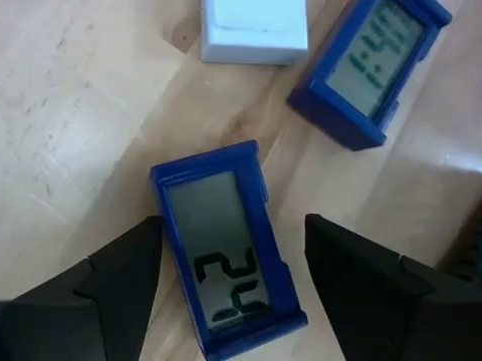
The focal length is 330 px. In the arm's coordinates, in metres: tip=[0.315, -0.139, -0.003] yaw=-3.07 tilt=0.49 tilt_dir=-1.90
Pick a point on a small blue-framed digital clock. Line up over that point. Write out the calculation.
Small blue-framed digital clock: pixel (245, 311)
Where the gripper would land: (241, 235)
Gap right in the image ~ 0.000 m
Gap up in the image ~ -0.024 m
Image right, in the arm's axes = (cos(yaw), sin(yaw)) = (cos(-3.07), sin(-3.07)) = (-0.997, -0.072)
Image up, in the arm's axes = (-sin(yaw), cos(yaw)) = (0.072, -0.997)
Move = gap right * image right + gap up * image up = 0.000 * (-0.997, -0.072) + (-0.024) * (0.072, -0.997) = (-0.002, 0.024) m
Target = tip + move = (0.315, -0.139) + (-0.002, 0.024) = (0.313, -0.115) m
Length of the move = sqrt((-0.002)**2 + 0.024**2) = 0.024 m
Lined up already (within 0.02 m)? 0.024 >= 0.02, so no
